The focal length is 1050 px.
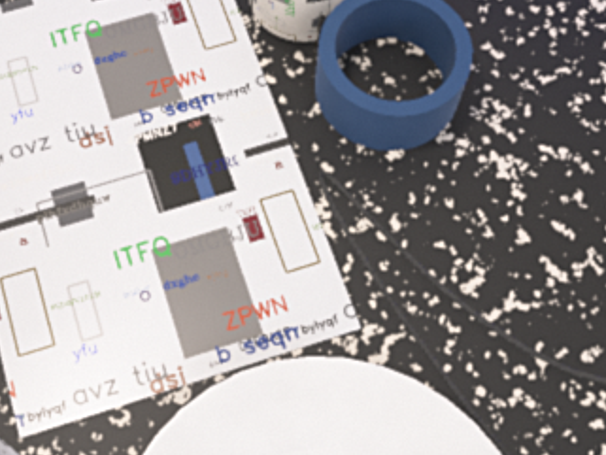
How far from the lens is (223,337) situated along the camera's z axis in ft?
2.072

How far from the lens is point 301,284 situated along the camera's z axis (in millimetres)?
646

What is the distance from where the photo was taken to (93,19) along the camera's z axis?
2.334 ft

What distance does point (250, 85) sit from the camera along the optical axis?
697 millimetres

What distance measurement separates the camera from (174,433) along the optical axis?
59.4cm

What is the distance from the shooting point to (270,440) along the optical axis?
1.979ft

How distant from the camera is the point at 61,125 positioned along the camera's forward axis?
680 mm
